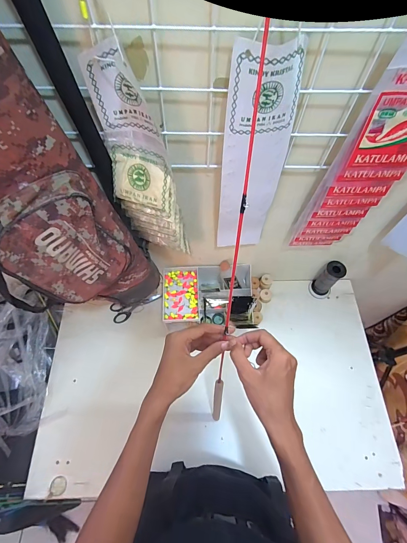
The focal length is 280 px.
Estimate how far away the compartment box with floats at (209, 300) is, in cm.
74.4
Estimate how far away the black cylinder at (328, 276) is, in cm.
77.4
